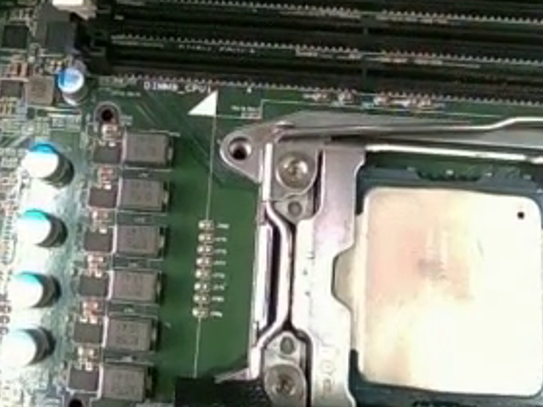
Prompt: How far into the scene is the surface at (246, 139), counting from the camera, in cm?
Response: 18.0 centimeters

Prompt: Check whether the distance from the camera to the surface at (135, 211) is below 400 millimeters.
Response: yes

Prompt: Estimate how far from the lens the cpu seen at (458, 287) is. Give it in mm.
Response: 172 millimeters

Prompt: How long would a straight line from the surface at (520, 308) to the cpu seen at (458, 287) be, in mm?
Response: 13 millimeters

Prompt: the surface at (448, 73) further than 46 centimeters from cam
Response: no

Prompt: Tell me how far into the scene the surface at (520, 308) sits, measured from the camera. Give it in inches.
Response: 6.8 inches

